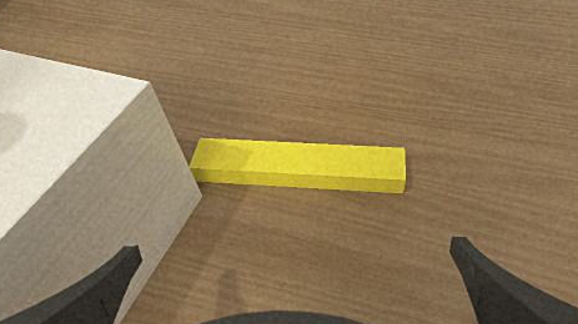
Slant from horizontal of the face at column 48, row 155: 0 degrees
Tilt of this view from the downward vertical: 42 degrees
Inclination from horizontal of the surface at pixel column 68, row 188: 90 degrees
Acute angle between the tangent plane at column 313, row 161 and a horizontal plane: 0 degrees
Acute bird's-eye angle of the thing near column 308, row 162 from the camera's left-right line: 8 degrees
